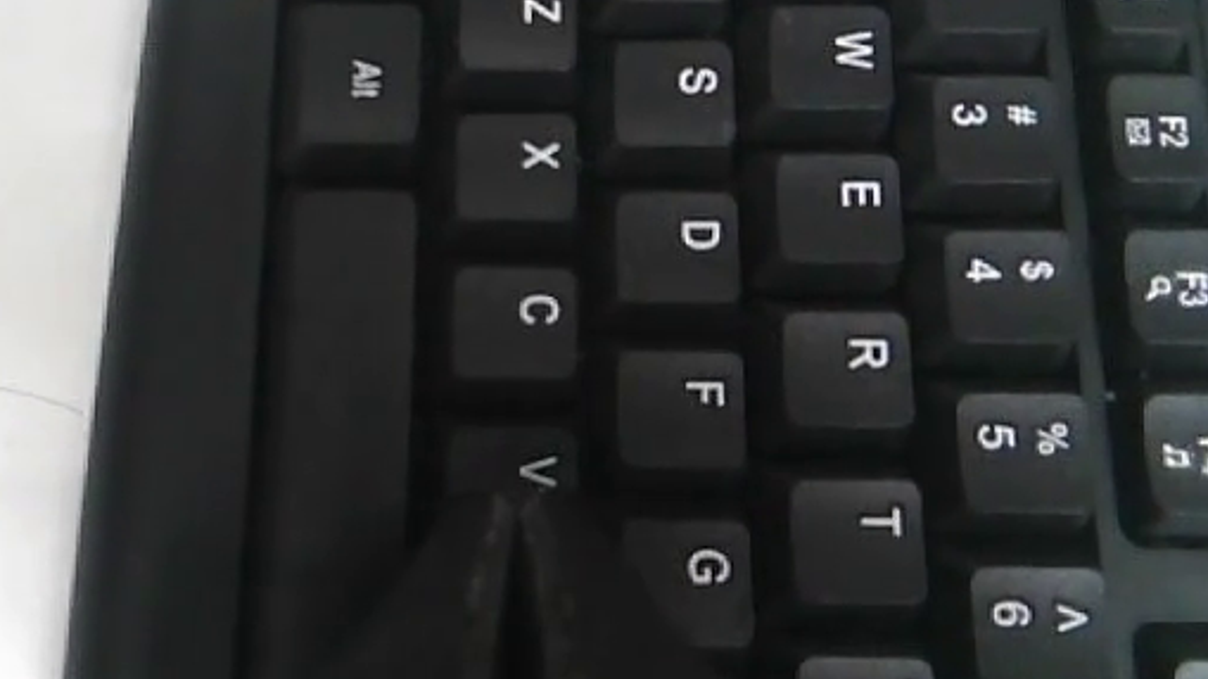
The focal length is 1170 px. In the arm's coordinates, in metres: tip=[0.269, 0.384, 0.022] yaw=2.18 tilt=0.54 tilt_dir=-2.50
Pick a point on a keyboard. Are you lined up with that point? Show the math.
Keyboard: at (741, 167)
Spot straight below the gripper: (512, 637)
Error right in the image ≈ 0.026 m
Error up in the image ≈ 0.054 m
Image right, in the arm's axes = (cos(yaw), sin(yaw)) = (cos(2.18), sin(2.18)) = (-0.572, 0.820)
Image up, in the arm's axes = (-sin(yaw), cos(yaw)) = (-0.820, -0.572)
Move = error right × image right + error up × image up = 0.026 × (-0.572, 0.820) + 0.054 × (-0.820, -0.572) = (-0.059, -0.010) m
Target = tip + move = (0.269, 0.384) + (-0.059, -0.010) = (0.210, 0.374) m
Length of the move = √((-0.059)² + (-0.010)²) = 0.060 m
Lined up (within 0.02 m)? 0.060 ≥ 0.02, so no
